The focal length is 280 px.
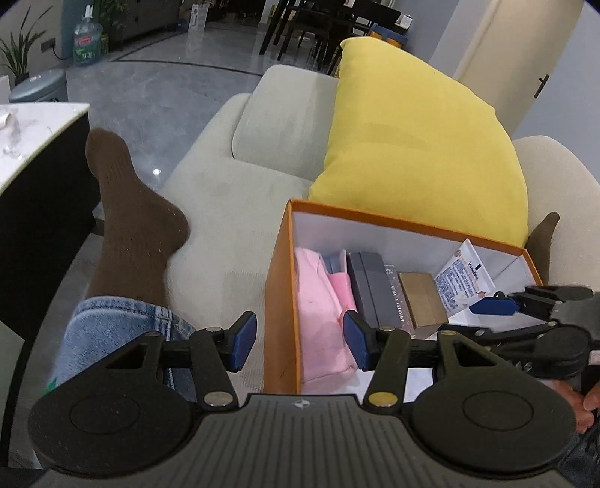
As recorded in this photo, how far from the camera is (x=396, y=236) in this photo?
0.804 feet

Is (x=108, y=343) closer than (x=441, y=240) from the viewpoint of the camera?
Yes

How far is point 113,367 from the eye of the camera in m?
0.067

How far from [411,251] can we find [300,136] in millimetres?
291

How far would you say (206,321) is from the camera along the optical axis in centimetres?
25.9

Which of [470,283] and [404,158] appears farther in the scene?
[404,158]

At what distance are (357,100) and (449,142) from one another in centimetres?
15.0

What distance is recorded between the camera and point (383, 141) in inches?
13.68

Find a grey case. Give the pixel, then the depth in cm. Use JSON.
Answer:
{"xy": [374, 287], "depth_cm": 22.9}

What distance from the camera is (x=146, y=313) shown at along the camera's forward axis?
193 millimetres

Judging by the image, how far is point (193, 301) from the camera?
0.268m

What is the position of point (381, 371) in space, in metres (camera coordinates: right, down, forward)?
(0.023, 0.035, 0.073)

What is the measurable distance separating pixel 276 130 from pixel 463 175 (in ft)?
1.020

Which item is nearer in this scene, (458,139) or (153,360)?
(153,360)

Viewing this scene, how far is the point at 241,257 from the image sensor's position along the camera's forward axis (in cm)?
31.8

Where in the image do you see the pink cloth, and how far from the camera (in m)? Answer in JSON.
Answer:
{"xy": [323, 312], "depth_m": 0.194}

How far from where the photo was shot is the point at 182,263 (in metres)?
0.289

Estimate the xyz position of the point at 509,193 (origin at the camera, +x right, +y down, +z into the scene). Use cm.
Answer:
(34.1, -9.4, 35.9)

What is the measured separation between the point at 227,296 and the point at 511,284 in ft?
1.139
